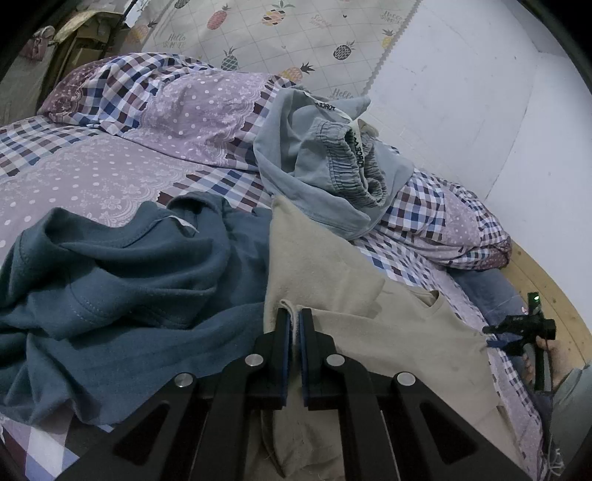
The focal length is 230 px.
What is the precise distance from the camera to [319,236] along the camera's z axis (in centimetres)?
18.0

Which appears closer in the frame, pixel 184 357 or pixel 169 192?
pixel 184 357

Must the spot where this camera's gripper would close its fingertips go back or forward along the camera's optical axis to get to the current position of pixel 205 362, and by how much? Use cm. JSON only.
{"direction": "back", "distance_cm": 3.8}

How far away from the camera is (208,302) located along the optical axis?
0.353 ft

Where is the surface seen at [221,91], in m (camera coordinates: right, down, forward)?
(-0.149, -0.348, 0.371)

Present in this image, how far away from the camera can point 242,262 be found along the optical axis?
137mm

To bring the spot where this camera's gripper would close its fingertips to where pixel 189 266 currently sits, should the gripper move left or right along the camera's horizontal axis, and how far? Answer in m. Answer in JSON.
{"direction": "left", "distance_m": 0.051}

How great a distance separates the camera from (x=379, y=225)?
587 mm

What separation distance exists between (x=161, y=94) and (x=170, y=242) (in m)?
0.469

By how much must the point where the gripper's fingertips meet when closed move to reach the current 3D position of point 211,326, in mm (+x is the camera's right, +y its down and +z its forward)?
(-38, -2, -31)

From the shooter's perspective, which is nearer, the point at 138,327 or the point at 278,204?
the point at 138,327

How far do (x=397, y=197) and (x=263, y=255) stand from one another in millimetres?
543

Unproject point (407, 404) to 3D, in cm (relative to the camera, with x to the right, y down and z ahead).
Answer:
(3.5, 4.5, 5.2)

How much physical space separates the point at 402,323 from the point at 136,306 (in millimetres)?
249

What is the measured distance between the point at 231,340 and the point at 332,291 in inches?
3.01

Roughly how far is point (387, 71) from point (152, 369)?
1.225 meters

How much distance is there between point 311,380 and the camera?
0.070 meters

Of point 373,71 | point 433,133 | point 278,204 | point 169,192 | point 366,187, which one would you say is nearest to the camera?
point 278,204

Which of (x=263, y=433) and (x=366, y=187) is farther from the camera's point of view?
(x=366, y=187)

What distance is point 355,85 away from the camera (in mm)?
777

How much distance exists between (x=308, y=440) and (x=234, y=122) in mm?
489

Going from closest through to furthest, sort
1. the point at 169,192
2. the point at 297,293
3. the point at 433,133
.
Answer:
the point at 297,293
the point at 169,192
the point at 433,133

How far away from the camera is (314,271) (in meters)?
0.152

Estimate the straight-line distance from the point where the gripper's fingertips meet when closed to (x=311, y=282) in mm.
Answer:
27

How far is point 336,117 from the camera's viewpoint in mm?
364

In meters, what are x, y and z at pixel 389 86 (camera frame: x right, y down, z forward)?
(0.457, -0.795, 0.766)

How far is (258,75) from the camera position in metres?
0.440
